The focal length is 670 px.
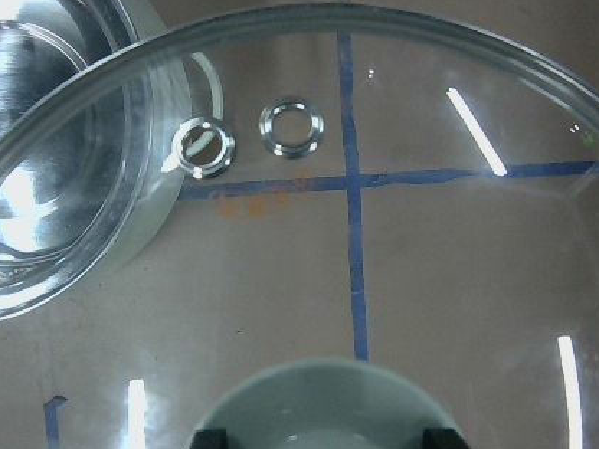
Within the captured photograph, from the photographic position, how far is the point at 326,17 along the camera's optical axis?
0.202 metres

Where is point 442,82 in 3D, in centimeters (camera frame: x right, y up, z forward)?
(10.4, 10.3, 48.5)

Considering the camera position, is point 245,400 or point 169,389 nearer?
point 245,400

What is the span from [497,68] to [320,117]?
11.33 inches

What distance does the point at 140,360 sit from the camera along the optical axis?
0.511 metres

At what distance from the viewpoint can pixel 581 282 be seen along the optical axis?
0.502 m

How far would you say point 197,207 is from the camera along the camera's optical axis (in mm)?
497

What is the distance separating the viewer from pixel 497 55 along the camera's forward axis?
0.654ft

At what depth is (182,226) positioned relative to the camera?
0.498 m

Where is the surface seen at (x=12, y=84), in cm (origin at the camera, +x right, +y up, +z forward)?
(-19.8, 9.7, 45.2)

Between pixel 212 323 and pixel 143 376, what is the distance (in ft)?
0.226

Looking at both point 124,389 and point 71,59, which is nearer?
point 71,59

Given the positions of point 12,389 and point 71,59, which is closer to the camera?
point 71,59

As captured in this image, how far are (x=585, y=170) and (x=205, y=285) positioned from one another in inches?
11.56

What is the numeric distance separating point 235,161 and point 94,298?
0.495ft

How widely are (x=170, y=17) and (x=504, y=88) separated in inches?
9.73

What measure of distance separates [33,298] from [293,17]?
24.8 centimetres

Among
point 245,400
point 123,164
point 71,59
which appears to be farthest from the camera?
point 71,59

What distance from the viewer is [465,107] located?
0.487 meters

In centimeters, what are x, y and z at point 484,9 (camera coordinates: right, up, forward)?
(13.2, 15.4, 47.8)

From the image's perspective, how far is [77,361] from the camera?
51.2 cm

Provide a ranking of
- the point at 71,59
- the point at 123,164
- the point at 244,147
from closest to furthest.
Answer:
the point at 123,164 < the point at 71,59 < the point at 244,147

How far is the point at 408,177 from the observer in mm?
493
